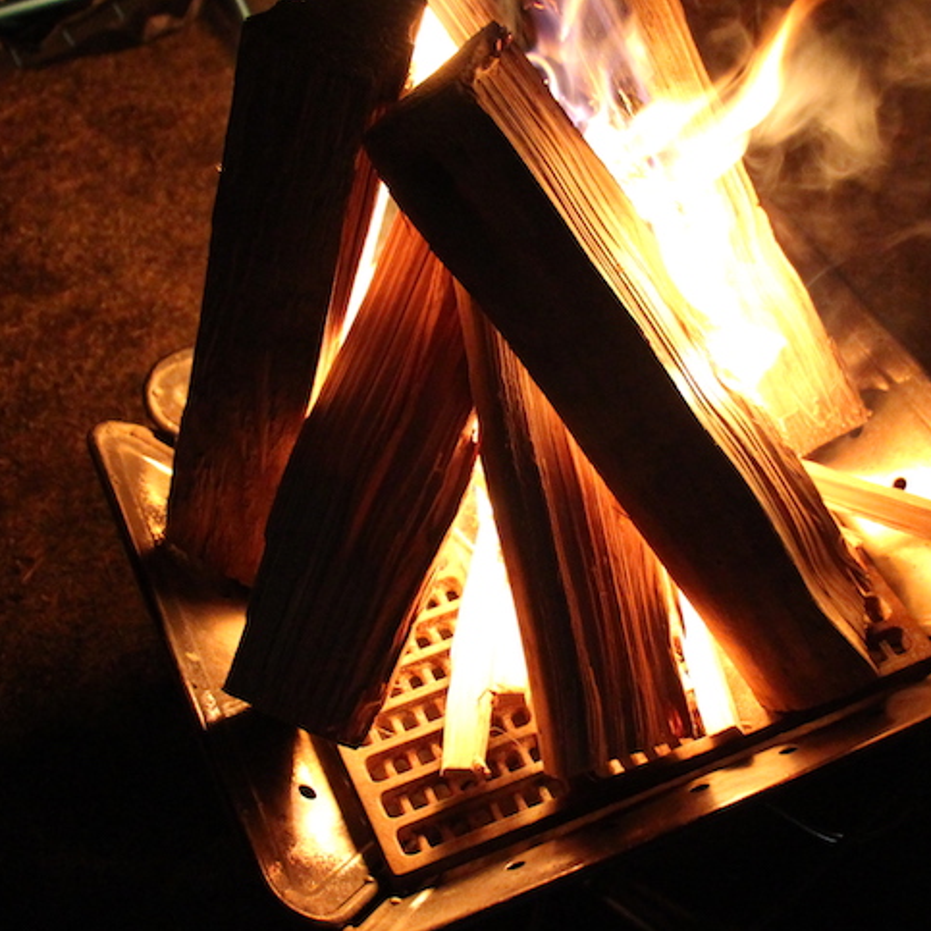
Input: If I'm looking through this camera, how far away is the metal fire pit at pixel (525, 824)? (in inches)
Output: 33.8 inches
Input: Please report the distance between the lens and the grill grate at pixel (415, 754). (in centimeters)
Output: 88.9 centimeters
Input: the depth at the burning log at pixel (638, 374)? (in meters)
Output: 0.815 meters
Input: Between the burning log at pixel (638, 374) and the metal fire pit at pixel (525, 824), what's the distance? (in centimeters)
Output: 20.5 centimeters
